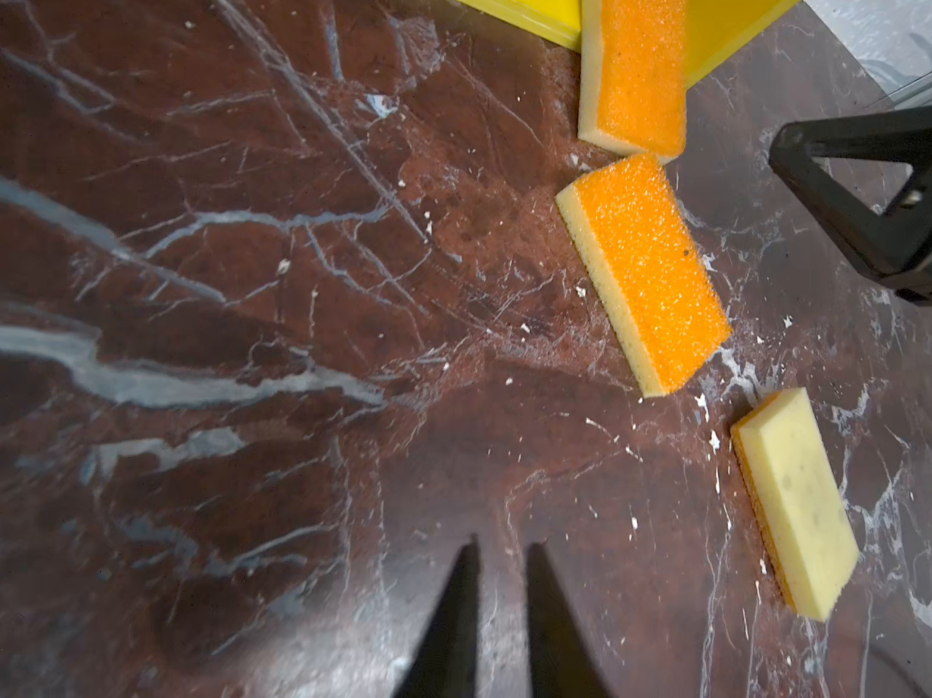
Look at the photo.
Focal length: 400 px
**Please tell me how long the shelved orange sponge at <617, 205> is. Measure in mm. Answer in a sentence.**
It measures roughly 113 mm.

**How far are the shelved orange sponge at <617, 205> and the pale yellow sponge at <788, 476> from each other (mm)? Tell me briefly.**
Around 187 mm, point to point.

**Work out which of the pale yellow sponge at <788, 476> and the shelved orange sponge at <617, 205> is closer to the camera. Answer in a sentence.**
I'd say the shelved orange sponge.

